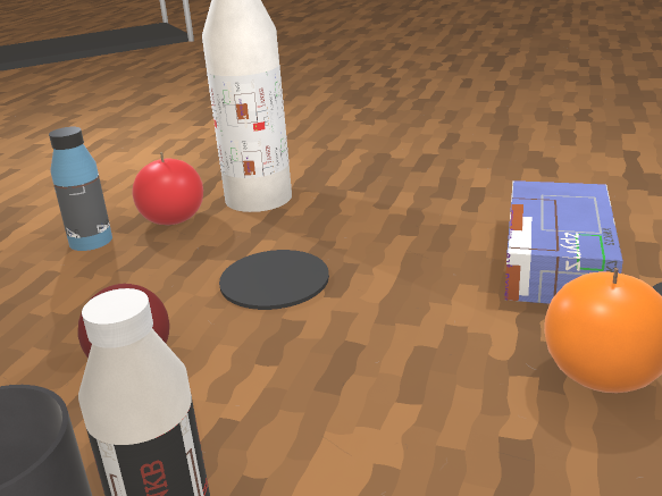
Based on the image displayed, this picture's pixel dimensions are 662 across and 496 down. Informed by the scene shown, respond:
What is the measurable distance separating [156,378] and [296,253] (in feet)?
1.123

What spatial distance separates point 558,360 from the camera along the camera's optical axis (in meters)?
0.464

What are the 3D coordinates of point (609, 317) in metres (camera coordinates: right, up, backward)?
(0.171, -0.042, -0.434)

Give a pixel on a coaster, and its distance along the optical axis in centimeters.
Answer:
(274,279), 62.2 centimeters

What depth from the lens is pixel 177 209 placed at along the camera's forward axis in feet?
2.340

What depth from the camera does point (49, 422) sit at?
0.395 m

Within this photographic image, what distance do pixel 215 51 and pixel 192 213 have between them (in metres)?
0.169

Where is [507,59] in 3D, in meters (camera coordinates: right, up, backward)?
(0.326, 0.349, -1.287)

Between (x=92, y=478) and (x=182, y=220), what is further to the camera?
(x=182, y=220)

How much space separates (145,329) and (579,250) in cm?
36.3

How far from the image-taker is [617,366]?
1.423 feet

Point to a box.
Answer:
[558, 237]

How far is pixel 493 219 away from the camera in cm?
70.8

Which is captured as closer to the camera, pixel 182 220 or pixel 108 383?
pixel 108 383

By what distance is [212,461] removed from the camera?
0.439m

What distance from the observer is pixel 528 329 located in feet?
1.770

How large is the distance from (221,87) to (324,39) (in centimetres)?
91.9

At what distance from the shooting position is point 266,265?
0.647 meters

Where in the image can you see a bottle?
[143, 431]

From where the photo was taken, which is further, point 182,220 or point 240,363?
point 182,220
